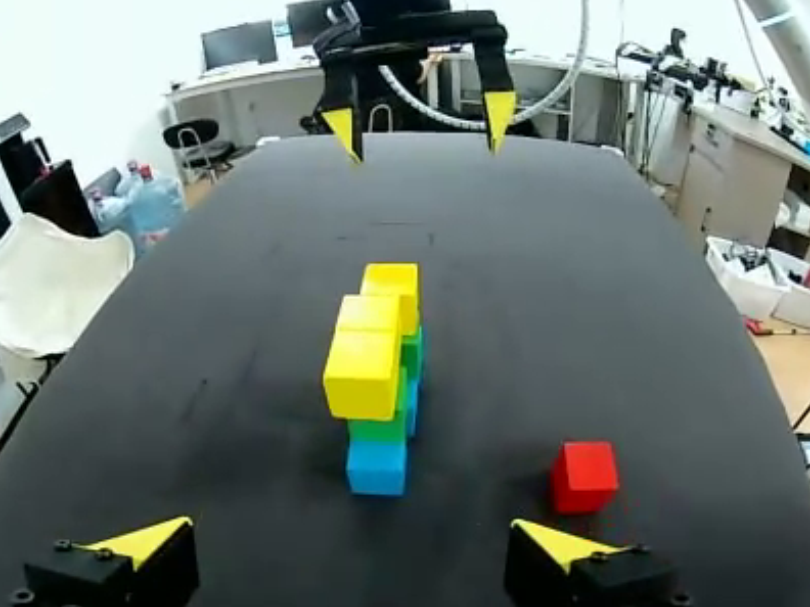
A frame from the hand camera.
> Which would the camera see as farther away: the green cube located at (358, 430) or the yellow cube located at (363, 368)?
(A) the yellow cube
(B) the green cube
B
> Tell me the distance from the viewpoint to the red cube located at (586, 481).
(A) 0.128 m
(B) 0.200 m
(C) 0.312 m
B
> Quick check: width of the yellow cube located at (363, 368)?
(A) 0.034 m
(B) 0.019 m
A
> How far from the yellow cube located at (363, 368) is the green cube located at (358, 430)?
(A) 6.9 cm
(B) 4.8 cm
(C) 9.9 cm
B
